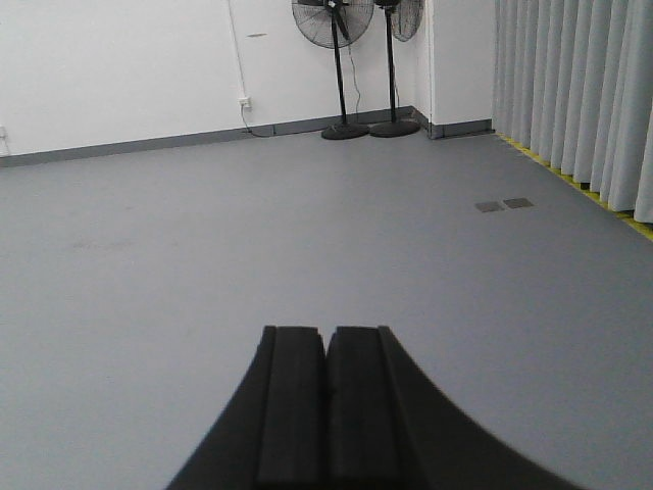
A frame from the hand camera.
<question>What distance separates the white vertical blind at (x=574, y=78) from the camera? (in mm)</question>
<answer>The range from the camera to the white vertical blind at (x=574, y=78) is 2249mm.</answer>
